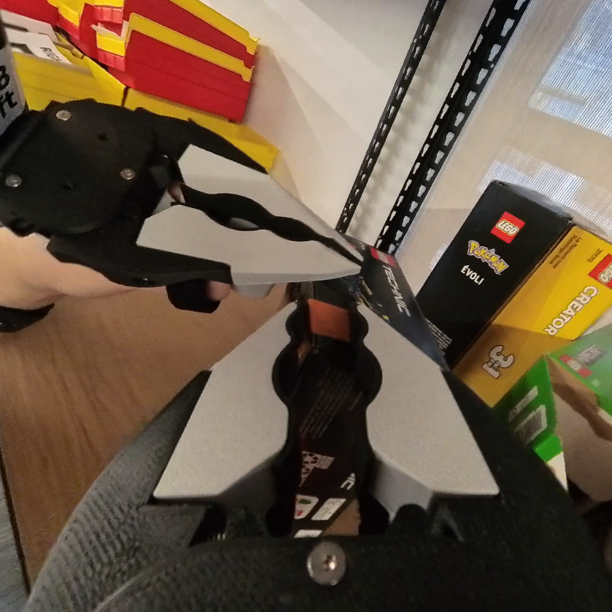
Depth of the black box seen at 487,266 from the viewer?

~290 millimetres

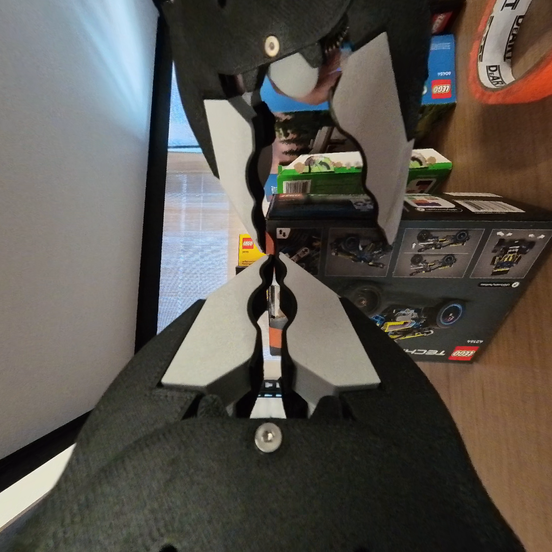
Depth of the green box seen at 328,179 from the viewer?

~263 millimetres

